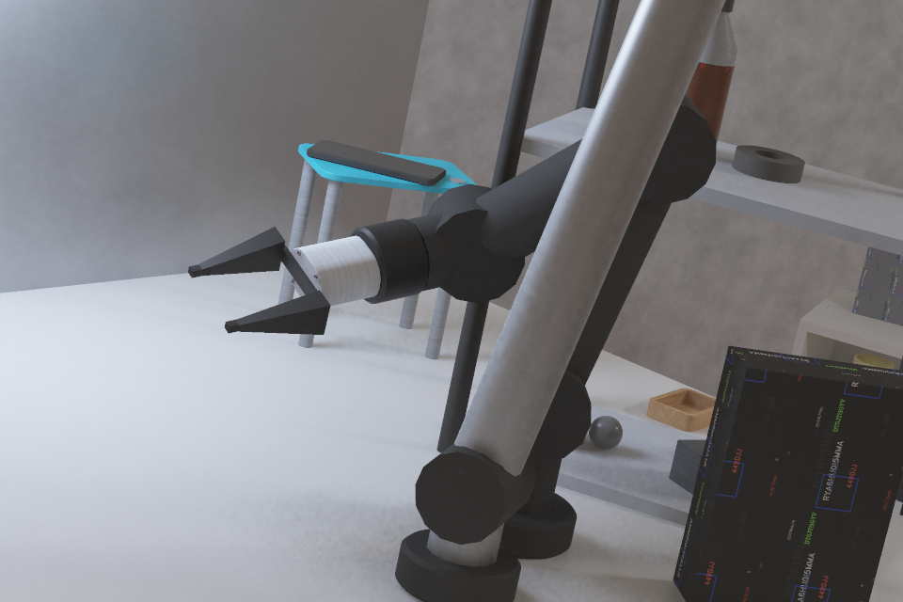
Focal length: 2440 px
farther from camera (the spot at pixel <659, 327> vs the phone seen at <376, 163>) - The spot at pixel <659, 327>
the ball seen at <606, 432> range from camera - 2.5 m
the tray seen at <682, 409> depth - 2.8 m
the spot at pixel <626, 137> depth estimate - 2.0 m
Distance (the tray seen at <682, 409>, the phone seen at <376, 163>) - 0.4 m
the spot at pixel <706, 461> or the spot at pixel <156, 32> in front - The spot at pixel <706, 461>
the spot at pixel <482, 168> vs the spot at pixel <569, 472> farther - The spot at pixel <482, 168>
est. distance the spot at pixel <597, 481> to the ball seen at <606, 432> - 0.1 m
